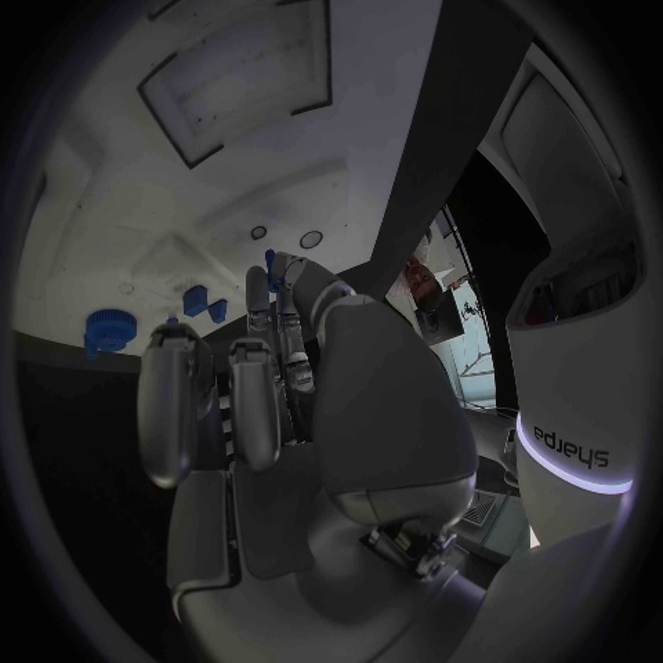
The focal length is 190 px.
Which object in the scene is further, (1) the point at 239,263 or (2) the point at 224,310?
(2) the point at 224,310

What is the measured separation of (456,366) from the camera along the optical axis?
338.1 cm

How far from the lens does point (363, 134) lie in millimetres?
93

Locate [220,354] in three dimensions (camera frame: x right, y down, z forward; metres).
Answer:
(-0.239, 0.043, 0.376)

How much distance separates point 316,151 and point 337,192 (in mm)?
37

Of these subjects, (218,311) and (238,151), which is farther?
(218,311)

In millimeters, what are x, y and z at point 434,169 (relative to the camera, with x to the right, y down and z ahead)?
(105, -126, 137)

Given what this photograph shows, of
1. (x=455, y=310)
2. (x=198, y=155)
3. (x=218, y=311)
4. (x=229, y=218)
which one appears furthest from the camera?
(x=455, y=310)

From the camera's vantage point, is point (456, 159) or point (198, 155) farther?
point (456, 159)

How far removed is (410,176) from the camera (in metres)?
0.14

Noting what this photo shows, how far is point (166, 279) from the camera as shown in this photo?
0.12m

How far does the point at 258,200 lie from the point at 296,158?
0.03 m

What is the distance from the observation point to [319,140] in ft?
0.29

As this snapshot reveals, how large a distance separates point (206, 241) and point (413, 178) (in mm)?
186

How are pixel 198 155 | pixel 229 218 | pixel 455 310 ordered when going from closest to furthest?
pixel 198 155 → pixel 229 218 → pixel 455 310

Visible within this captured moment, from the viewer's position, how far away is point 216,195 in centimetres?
9.3

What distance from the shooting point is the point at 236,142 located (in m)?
0.07

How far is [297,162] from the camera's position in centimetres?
9.7

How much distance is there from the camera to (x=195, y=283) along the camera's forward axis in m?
0.15

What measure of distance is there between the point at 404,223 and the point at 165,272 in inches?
10.31

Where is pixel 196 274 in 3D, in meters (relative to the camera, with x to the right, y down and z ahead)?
(-0.117, -0.041, 0.140)

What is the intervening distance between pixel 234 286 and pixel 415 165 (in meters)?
0.20

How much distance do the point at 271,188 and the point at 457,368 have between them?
438.2 cm
